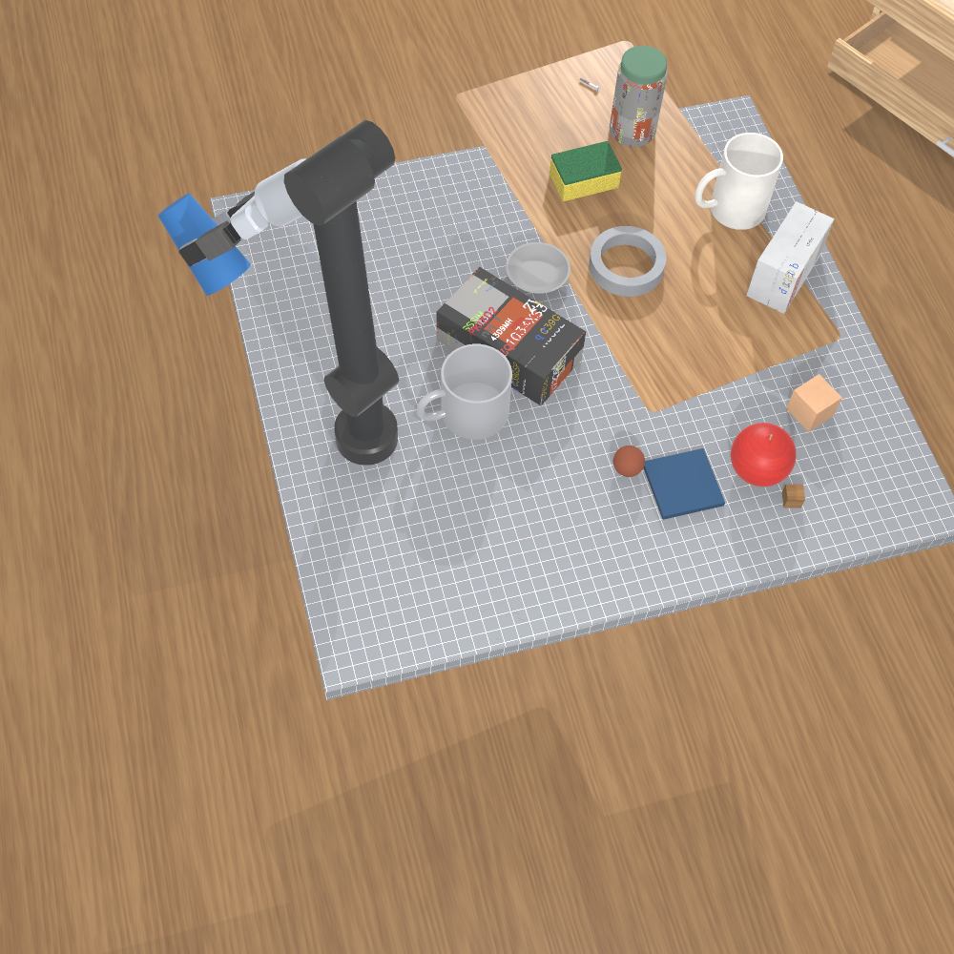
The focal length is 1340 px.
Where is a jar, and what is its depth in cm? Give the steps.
Pixel: (638, 95)
Edge pixels: (628, 145), (647, 46)
Apparent size = √((647 - 628)² + (145 - 46)²) = 101 px
Actual size ≈ 14.4 cm
Depth = focal length · actual size / apparent size = 1340 · 14.4 / 101 = 191.0 cm
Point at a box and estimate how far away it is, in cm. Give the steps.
Pixel: (789, 257)
Edge pixels: (761, 302), (817, 212)
Apparent size = √((817 - 761)² + (302 - 212)²) = 106 px
Actual size ≈ 14.0 cm
Depth = focal length · actual size / apparent size = 1340 · 14.0 / 106 = 177.0 cm
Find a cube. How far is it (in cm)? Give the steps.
Pixel: (814, 403)
Edge pixels: (796, 419), (831, 386)
Apparent size = √((831 - 796)² + (419 - 386)²) = 48 px
Actual size ≈ 6.0 cm
Depth = focal length · actual size / apparent size = 1340 · 6.0 / 48 = 167.5 cm
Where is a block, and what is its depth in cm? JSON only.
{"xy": [793, 496], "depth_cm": 166.0}
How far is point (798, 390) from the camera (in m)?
1.71
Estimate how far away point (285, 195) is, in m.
1.56
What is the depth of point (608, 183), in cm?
190.9
